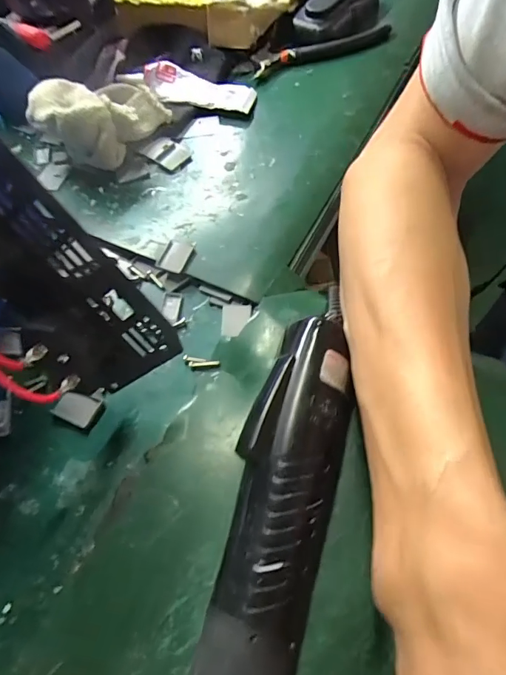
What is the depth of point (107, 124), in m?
0.293
